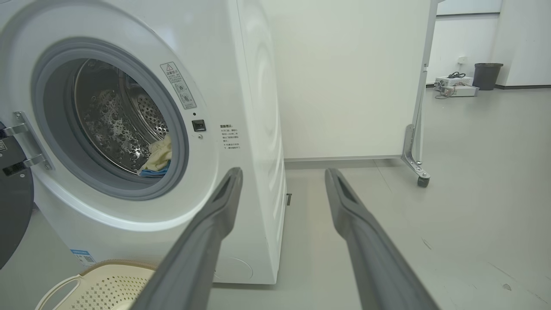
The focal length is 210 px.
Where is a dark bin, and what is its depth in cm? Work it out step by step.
Pixel: (487, 70)
Opposite edges: (474, 74), (497, 77)
Span in the image = sqrt((497 - 474)**2 + (77 - 74)**2) = 23 px
Physical span ~ 28.3 cm
Distance from the camera = focal length * physical span / span in the image = 210 * 28.3 / 23 = 258.4 cm
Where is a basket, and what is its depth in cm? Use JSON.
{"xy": [112, 282], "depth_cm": 55.5}
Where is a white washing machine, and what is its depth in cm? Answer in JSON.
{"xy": [104, 95], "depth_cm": 68.0}
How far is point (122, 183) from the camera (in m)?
0.51
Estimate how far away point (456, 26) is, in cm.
282.6
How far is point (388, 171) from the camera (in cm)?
107.2
